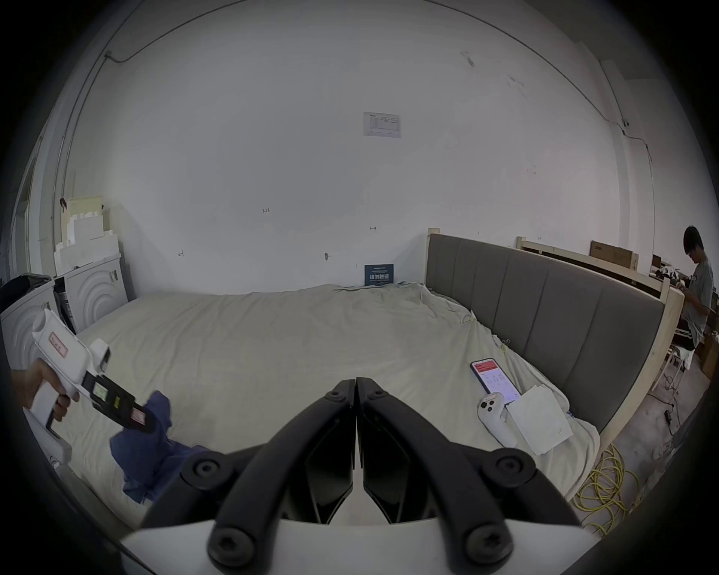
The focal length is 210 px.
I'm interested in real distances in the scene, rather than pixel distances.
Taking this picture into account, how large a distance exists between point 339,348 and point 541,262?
61.6cm

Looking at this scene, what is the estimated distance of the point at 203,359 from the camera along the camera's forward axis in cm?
50.8

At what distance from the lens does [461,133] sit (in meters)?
1.049

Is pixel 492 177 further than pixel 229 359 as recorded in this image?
Yes

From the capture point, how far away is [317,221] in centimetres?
113.2

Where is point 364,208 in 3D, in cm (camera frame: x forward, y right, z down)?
(114.4, 2.6, -44.9)

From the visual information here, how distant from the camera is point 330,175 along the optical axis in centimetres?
106.6

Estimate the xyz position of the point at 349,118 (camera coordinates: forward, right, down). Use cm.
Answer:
(96.8, -5.7, -97.2)

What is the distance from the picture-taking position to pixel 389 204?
3.786 ft

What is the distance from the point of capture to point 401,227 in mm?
1202

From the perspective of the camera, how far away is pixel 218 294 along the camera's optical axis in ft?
3.833

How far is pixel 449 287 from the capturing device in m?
0.914

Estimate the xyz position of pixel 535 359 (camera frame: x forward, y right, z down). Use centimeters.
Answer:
(41.3, 45.9, 18.8)

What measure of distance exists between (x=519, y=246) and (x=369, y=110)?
4.630 ft

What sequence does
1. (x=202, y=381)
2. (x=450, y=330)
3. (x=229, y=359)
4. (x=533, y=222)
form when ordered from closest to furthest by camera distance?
(x=202, y=381) → (x=229, y=359) → (x=450, y=330) → (x=533, y=222)

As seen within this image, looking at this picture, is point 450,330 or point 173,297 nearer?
point 450,330

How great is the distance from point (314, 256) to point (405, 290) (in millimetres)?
545

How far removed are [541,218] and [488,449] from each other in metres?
1.874

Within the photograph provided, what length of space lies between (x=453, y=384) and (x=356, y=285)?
2.939ft

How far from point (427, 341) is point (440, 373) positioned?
14.2cm

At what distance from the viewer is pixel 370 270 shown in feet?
4.118

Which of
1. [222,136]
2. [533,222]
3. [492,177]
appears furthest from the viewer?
[533,222]

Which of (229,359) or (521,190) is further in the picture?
(521,190)
